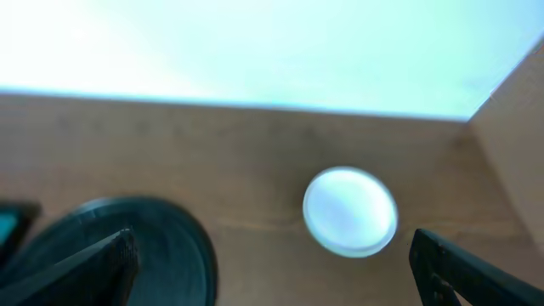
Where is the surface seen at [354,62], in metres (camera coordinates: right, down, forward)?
(0.193, -0.202, 0.621)

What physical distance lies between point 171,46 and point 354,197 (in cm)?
52.5

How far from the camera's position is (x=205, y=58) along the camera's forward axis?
634 mm

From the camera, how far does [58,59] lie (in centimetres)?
66.6

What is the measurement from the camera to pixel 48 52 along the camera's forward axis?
65.0cm

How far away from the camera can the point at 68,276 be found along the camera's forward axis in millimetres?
65

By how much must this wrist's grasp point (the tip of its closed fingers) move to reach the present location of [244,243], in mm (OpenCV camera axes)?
(-49, 143, 441)

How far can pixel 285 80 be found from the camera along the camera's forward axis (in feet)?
2.20

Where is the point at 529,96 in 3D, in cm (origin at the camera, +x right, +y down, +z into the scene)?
(55.2, -11.8, 58.1)

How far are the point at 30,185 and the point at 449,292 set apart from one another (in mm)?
789

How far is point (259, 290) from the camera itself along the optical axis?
19.10 inches

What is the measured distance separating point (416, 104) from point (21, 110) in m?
1.06

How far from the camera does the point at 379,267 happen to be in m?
0.51

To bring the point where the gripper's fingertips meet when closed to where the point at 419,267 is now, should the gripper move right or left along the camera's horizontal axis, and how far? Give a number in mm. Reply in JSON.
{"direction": "right", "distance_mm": 49}

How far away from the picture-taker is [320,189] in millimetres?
598

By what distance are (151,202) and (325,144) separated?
422 millimetres

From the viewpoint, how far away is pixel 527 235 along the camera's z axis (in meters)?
0.55

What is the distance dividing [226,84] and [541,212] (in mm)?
729

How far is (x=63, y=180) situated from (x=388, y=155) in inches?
29.90

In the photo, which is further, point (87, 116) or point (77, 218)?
point (87, 116)

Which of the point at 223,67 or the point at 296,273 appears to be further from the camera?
the point at 223,67

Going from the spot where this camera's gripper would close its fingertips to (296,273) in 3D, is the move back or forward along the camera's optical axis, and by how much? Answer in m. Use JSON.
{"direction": "forward", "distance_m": 0.408}

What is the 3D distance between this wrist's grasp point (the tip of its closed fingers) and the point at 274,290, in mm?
443

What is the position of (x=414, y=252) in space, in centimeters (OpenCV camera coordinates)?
(5.0, 3.5, 9.4)
